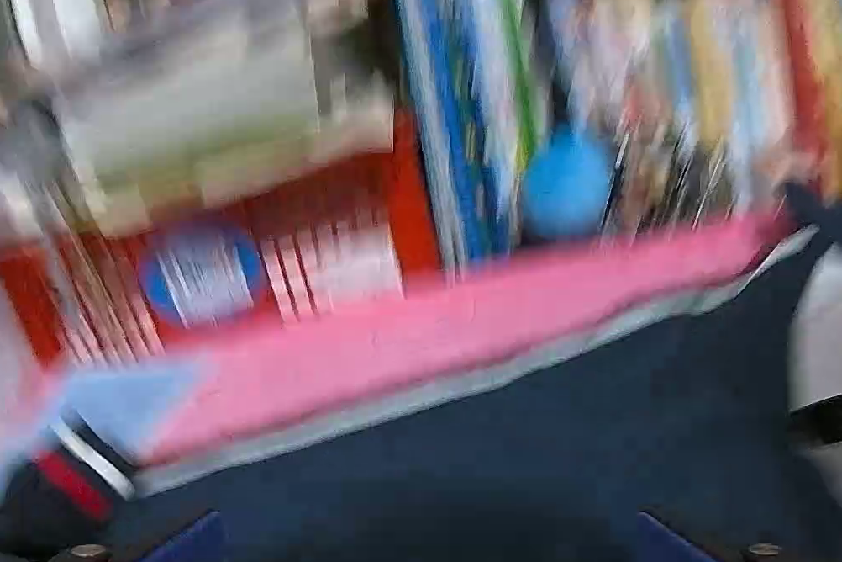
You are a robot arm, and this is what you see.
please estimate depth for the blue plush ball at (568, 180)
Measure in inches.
Roughly 15.8 in.
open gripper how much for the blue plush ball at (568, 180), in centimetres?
Roughly 5.9 cm.
